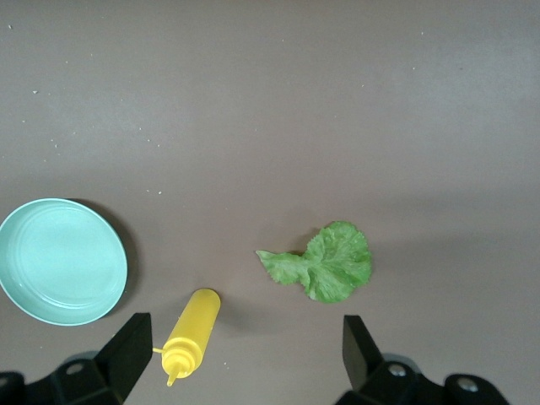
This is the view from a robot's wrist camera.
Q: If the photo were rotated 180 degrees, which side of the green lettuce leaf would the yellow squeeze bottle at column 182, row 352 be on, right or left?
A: Right
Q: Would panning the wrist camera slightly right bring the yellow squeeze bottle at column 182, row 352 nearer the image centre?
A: No
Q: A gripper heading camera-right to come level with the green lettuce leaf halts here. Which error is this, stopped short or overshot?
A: Stopped short
